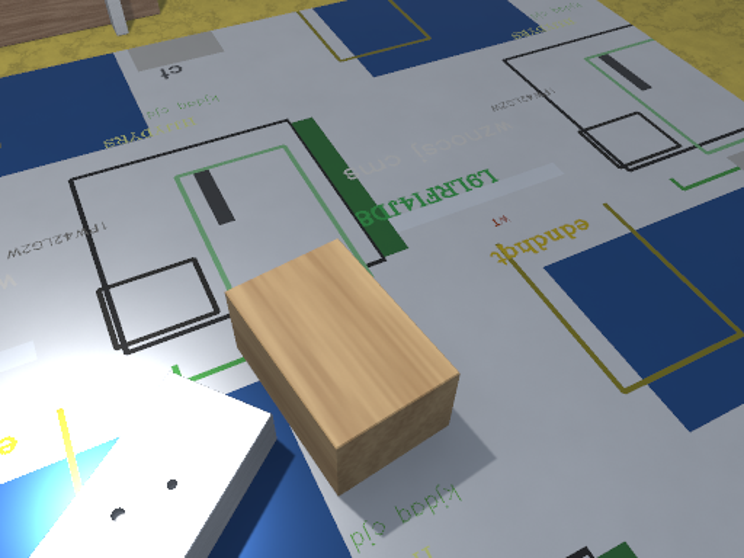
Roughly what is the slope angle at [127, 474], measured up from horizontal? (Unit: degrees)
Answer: 0°
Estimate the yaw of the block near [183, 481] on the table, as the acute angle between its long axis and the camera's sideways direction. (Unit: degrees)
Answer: 66°
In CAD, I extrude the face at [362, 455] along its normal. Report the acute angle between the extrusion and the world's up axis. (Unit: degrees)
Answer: 90°
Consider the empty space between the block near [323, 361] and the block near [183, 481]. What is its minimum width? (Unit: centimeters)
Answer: 0.9 centimetres
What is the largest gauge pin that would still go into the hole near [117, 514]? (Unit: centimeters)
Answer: 0.6 centimetres
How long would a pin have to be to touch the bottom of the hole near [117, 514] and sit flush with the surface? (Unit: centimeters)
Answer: 0.4 centimetres
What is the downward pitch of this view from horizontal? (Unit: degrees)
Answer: 49°
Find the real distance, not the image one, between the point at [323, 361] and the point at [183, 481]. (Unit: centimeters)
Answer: 7.7 centimetres
